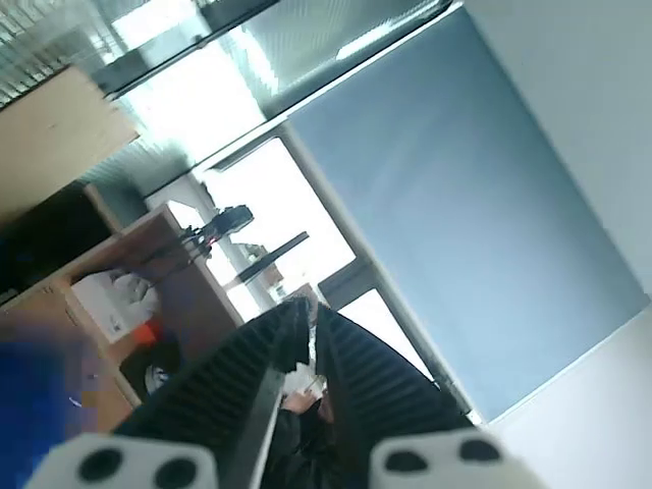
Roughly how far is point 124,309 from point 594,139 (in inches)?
89.29

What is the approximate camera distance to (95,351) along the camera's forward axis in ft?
4.02

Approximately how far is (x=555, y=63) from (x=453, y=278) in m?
1.19

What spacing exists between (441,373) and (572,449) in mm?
855

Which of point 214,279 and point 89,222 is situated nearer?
point 214,279

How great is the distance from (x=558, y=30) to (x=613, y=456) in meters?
2.27

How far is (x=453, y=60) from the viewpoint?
251.1 centimetres

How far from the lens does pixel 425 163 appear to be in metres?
2.49

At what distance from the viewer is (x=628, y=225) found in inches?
95.37

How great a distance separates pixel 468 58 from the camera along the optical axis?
8.270ft

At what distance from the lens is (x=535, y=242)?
8.309 ft

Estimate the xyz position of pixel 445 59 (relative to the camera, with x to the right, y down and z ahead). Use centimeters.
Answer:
(59.4, -100.8, 250.6)

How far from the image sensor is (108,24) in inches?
50.10

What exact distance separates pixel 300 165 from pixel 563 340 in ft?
5.68

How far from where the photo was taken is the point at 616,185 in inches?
92.67

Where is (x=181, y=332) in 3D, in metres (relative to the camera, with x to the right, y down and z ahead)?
(-0.501, 0.285, 1.493)

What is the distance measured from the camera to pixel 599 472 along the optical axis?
99.89 inches

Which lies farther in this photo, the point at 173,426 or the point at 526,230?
the point at 526,230

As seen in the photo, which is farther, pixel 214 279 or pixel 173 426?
pixel 214 279

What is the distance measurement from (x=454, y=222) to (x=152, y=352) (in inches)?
66.52

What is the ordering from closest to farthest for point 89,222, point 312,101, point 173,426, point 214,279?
point 173,426
point 214,279
point 89,222
point 312,101

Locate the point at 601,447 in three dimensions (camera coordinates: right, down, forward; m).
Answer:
(1.467, 1.123, 2.543)

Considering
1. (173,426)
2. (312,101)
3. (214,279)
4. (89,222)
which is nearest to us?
(173,426)
